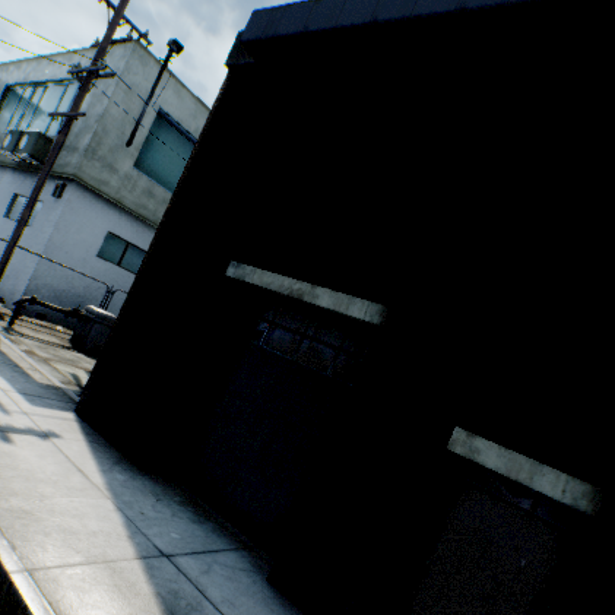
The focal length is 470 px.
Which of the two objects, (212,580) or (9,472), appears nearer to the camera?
(212,580)

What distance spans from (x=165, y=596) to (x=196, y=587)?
1.28 feet

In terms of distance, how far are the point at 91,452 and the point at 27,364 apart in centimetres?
453

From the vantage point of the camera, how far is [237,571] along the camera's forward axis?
4.74 meters

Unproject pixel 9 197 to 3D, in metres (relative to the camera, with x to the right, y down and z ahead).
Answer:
(-11.77, -4.18, 19.53)

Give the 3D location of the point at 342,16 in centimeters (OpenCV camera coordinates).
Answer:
(36, -286, 507)

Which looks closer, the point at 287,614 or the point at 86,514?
the point at 287,614

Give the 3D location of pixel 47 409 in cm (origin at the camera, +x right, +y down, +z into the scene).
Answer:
(-418, 169, 750)

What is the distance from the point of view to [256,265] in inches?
261

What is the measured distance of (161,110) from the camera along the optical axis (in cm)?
1825

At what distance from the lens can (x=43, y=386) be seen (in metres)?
8.75

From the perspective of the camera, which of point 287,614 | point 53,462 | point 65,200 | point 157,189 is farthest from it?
point 157,189

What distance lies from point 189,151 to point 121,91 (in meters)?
3.19

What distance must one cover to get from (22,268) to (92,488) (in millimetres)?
13959

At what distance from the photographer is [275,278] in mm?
6267

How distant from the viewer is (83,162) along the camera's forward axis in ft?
54.1

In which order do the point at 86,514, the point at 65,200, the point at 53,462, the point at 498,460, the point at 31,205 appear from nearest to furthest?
the point at 498,460
the point at 86,514
the point at 53,462
the point at 31,205
the point at 65,200

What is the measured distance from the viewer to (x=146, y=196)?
18.3 meters

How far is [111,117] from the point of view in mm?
16864

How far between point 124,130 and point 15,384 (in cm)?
1181

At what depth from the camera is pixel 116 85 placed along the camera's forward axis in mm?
16765

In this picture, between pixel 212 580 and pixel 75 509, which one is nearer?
pixel 212 580

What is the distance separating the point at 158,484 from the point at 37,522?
7.25 ft
